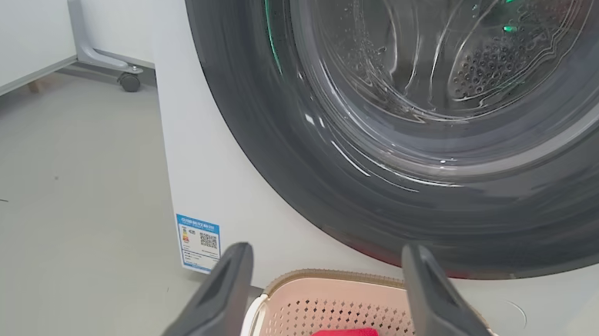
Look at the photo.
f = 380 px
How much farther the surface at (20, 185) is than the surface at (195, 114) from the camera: 20.7 centimeters.
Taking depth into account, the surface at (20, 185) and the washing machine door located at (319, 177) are 52.9 centimeters apart.
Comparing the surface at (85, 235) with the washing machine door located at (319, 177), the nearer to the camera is the washing machine door located at (319, 177).
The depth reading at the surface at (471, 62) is 37.2 centimeters.
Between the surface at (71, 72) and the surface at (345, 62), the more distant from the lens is the surface at (71, 72).
